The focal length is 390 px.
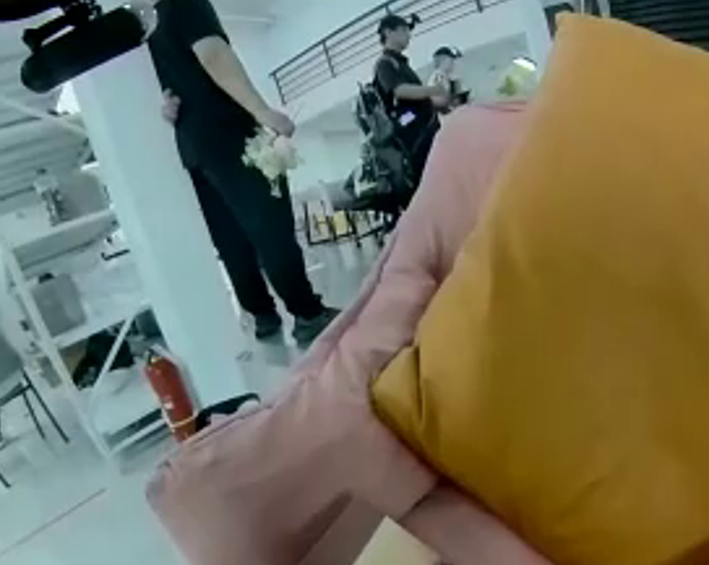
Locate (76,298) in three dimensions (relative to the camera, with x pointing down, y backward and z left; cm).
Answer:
(0.7, -154.7, 124.1)

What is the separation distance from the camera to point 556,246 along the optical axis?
1.056ft

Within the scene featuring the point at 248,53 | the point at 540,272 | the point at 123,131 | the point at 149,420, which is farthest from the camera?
the point at 248,53

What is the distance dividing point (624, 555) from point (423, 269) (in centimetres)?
37.1

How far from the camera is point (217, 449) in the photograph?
0.977 ft

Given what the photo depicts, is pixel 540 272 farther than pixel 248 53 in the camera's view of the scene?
No

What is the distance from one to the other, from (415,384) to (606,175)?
0.791ft

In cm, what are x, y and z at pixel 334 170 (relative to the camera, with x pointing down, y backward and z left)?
(-200.4, -729.4, 31.7)

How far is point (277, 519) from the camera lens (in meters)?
0.28

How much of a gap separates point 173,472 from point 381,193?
370.3 centimetres

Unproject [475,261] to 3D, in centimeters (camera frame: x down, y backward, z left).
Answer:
(-2.1, -36.3, -10.7)

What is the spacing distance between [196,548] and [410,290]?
370mm

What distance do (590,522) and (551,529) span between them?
3.6 cm

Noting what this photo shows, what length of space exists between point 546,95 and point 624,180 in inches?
5.08

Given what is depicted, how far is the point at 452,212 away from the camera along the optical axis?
53.9 cm

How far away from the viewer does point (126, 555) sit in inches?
35.83

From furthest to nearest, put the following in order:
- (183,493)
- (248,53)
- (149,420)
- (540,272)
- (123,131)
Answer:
(248,53)
(149,420)
(123,131)
(540,272)
(183,493)

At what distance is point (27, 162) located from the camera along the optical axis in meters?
1.54

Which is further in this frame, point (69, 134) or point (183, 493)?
point (69, 134)

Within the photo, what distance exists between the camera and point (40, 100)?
5.964 ft

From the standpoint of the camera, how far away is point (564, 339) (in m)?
0.30

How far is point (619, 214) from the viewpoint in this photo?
0.31 metres

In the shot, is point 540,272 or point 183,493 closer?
point 183,493
